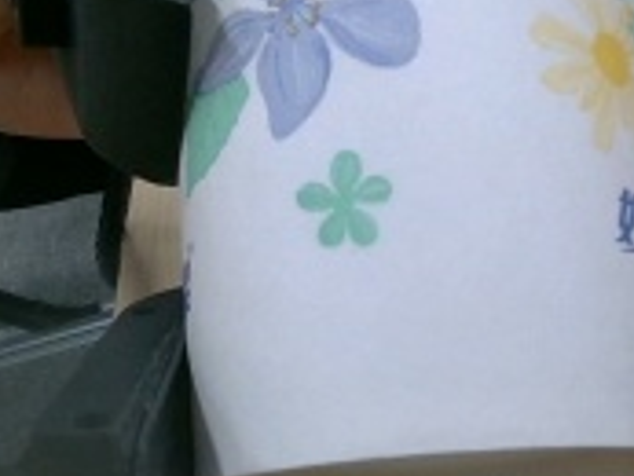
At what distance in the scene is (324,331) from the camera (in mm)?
71

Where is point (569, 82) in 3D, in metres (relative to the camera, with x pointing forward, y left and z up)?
(0.075, -0.024, 0.015)

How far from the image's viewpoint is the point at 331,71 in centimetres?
7.5

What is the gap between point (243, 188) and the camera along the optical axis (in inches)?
3.05

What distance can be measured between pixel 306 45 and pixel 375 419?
0.035 m

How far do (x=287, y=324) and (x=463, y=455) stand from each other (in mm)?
20

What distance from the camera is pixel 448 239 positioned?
7.0 centimetres

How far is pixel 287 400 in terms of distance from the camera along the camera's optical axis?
0.233 feet

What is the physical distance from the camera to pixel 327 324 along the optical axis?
71mm

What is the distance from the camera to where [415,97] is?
7.3 cm

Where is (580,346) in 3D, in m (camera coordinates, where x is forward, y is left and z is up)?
(0.069, -0.024, -0.010)

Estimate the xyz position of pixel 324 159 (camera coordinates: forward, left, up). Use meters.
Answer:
(0.074, -0.001, 0.007)

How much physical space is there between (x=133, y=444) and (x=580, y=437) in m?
0.039

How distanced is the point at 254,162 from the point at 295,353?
0.74 inches

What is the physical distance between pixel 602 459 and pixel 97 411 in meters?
0.047

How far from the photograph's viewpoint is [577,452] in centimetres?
6.9

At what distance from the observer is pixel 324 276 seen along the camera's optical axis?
0.235ft
